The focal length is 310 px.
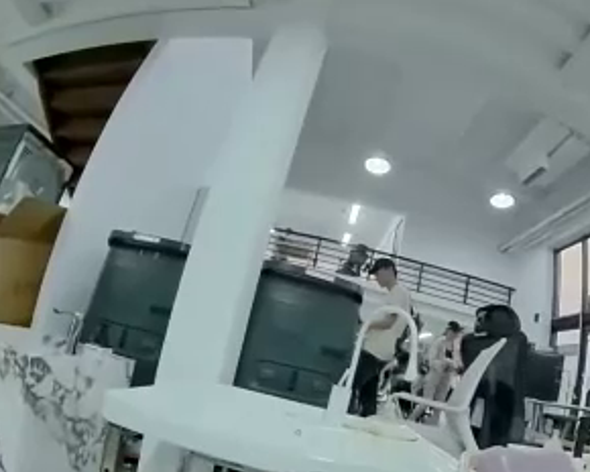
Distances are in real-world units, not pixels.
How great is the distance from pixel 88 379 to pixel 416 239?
709.6 cm

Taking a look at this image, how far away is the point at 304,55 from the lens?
147.4 centimetres

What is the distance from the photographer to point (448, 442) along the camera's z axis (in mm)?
946

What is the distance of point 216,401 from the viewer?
0.64 m

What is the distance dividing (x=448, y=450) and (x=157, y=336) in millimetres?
1328

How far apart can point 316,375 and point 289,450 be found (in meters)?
0.82

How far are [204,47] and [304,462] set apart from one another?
2.37 meters

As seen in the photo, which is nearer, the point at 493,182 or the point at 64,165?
the point at 64,165

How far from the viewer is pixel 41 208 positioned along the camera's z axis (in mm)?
1292

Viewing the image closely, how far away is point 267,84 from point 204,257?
0.85 m

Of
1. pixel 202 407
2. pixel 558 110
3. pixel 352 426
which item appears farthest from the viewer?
pixel 558 110

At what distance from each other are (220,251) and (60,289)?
93.9 centimetres

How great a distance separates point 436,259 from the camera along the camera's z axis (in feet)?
22.07

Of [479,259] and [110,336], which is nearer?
[110,336]

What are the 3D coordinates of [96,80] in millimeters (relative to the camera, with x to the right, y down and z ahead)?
(-1687, -1437, 2424)

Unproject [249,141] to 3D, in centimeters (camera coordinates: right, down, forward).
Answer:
(-17.9, -37.8, 123.7)

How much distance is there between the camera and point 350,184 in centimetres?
663.7

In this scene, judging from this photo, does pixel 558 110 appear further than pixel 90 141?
No

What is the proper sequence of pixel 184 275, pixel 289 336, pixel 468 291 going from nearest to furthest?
pixel 184 275, pixel 289 336, pixel 468 291

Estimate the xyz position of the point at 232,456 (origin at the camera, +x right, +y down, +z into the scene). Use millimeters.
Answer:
(-103, 342, 394)

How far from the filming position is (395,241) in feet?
22.60

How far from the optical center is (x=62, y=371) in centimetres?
59.0

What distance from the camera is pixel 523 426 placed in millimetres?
1074
